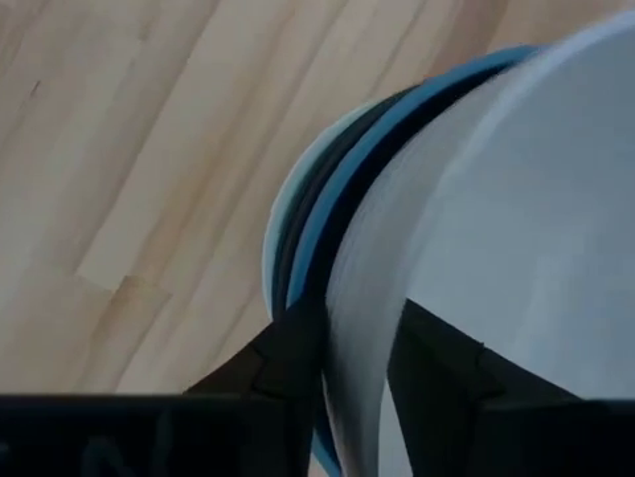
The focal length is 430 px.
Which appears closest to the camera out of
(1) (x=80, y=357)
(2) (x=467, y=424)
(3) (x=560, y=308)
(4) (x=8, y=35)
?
(2) (x=467, y=424)

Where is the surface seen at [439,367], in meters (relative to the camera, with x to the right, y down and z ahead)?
(0.020, 0.021, 0.070)

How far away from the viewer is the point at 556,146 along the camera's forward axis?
0.411 feet

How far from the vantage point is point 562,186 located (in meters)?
0.134

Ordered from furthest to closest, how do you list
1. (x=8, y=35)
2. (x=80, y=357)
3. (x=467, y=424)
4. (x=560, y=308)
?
(x=80, y=357) > (x=8, y=35) > (x=560, y=308) > (x=467, y=424)

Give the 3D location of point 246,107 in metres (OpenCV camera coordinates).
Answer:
(-0.036, -0.067, 0.220)

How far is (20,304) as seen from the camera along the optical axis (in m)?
0.210

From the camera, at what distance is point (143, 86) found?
20.7 centimetres

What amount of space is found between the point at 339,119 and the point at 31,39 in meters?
0.148

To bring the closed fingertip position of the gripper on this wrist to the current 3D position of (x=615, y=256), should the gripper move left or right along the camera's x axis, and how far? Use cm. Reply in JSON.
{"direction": "right", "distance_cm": 9.1}

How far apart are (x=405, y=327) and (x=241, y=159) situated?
0.161m

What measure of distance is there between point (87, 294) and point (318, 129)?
0.481ft

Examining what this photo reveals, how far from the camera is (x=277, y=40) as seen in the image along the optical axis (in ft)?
0.716

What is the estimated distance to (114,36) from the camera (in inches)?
7.87

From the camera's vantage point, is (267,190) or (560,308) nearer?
(560,308)

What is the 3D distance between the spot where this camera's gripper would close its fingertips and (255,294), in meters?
0.139

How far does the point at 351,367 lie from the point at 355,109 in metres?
0.179

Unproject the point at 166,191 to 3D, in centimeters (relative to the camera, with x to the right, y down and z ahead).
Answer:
(-7.7, -2.4, 21.8)

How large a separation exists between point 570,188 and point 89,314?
222 mm

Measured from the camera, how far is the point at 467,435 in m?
0.061

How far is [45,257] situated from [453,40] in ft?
0.804

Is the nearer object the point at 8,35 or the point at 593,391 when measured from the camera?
the point at 593,391

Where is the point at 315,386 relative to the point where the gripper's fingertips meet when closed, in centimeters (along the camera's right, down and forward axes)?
(-1.1, 0.9, -2.4)

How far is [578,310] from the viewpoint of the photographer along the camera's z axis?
5.87 inches

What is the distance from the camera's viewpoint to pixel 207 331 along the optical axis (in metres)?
0.237

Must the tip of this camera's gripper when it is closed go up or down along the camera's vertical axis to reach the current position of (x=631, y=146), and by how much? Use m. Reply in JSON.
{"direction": "up", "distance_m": 0.048}
